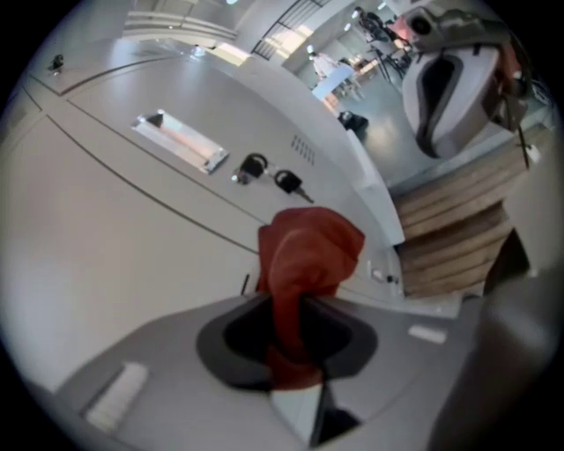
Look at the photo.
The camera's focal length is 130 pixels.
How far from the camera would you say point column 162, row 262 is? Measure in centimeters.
6.5 centimetres
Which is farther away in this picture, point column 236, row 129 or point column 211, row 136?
point column 236, row 129
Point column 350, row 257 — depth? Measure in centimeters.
11.3 centimetres
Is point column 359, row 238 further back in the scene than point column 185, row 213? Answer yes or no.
yes
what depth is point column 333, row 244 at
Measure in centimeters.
11.0 centimetres
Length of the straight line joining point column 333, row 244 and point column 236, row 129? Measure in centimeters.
18.3 centimetres
